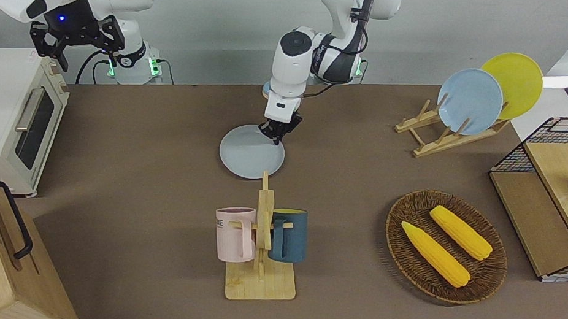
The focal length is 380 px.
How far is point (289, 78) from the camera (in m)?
0.855
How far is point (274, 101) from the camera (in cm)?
91.4
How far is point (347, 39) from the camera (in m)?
0.864
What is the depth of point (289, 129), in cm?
107.0
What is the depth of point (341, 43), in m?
0.868
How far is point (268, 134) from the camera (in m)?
1.037
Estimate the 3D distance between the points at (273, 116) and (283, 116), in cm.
2.4
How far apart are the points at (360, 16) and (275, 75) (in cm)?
22.8
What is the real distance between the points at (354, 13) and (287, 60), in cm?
19.3
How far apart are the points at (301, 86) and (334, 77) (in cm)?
7.9
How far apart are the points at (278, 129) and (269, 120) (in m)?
0.035
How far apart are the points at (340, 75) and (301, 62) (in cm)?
11.4
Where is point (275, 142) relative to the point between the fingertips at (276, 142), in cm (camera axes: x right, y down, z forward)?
-0.5, 0.0, -1.5
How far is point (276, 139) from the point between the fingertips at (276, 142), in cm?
2.6
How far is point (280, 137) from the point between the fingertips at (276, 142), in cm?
3.3
